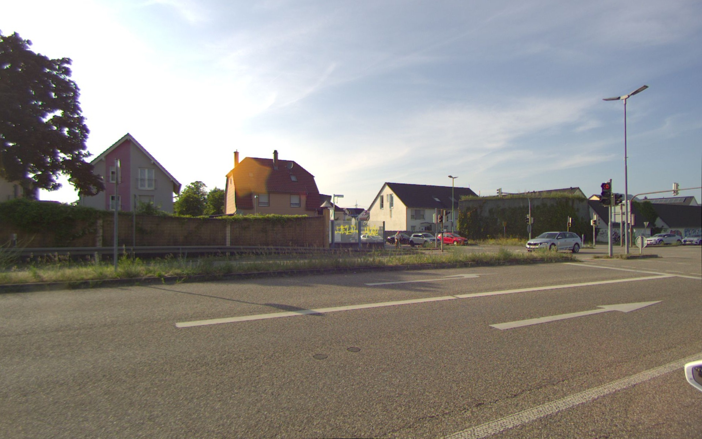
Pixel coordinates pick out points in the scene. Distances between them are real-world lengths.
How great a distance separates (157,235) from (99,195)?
22.0 metres

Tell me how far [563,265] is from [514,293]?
6612mm

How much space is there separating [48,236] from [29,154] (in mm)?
7670

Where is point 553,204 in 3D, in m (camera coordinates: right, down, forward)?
(28.45, -2.38, 51.42)

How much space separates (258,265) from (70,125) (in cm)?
2141

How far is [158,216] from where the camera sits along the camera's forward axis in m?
18.8

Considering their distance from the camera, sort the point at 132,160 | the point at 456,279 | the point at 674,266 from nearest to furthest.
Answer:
1. the point at 456,279
2. the point at 674,266
3. the point at 132,160

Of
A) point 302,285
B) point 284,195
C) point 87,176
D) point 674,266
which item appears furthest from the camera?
point 284,195

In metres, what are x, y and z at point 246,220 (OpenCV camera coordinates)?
(-6.19, -0.09, 20.91)

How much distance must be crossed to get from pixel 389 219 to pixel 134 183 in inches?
1591

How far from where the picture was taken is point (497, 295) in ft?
24.3

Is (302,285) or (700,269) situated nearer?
(302,285)

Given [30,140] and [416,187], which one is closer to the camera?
[30,140]

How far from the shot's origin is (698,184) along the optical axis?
3324 centimetres

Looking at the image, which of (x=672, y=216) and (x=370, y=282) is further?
(x=672, y=216)

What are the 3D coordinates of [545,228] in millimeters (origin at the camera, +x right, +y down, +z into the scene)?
(27268, 822, 51100)

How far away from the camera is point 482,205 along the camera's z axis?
54.4m

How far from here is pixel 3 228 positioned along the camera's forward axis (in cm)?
1601

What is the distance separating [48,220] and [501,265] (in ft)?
64.6

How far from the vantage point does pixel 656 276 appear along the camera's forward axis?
422 inches

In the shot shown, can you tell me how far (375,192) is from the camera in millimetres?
68709

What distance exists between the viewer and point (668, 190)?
35343 millimetres

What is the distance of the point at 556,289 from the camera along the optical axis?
825cm
